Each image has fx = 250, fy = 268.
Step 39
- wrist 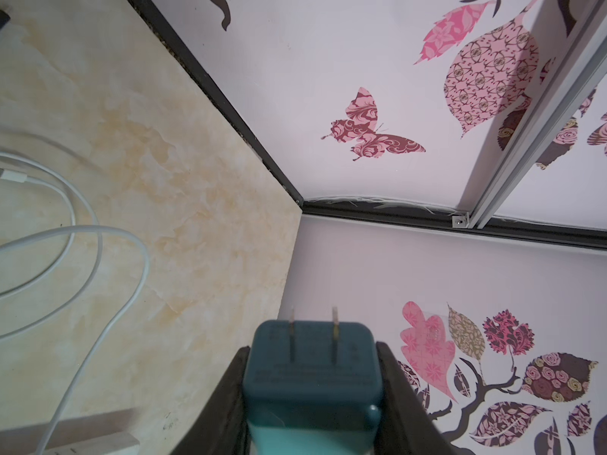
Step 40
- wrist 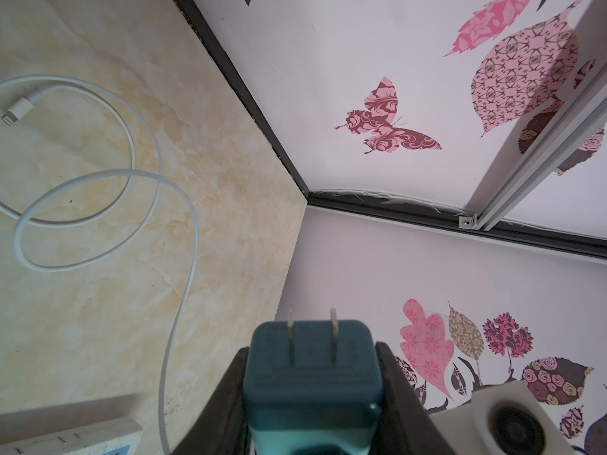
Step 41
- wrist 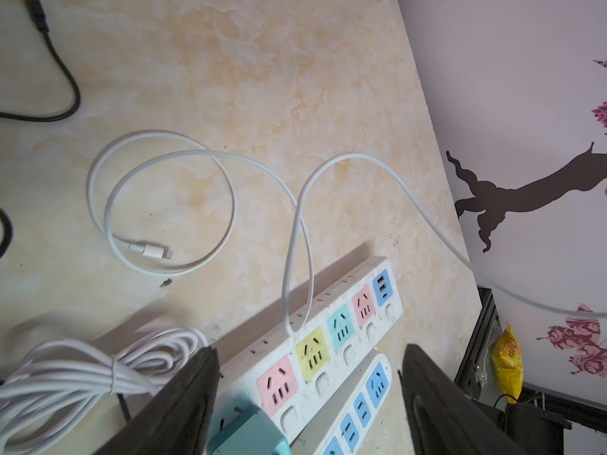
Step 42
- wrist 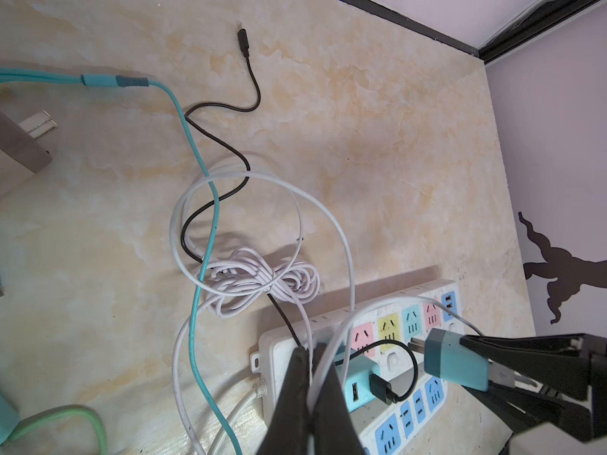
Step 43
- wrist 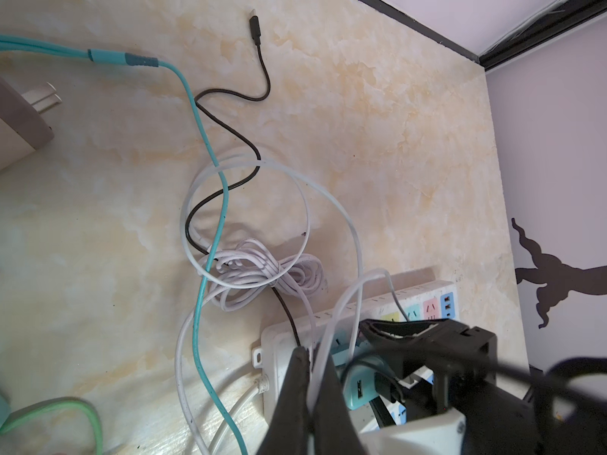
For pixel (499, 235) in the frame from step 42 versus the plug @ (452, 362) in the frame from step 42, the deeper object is pixel (499, 235) in the frame from step 42.
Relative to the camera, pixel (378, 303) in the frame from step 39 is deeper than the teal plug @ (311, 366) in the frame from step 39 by 0.553 meters.
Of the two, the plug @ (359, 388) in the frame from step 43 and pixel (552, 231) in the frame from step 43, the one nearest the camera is the plug @ (359, 388) in the frame from step 43.
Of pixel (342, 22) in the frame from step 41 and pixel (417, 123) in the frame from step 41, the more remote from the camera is pixel (417, 123) in the frame from step 41.
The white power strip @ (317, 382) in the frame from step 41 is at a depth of 0.244 meters.
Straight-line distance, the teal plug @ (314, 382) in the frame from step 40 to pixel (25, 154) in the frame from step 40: 0.243 meters.
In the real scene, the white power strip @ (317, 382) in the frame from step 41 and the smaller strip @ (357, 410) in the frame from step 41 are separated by 0.072 meters, point to point.
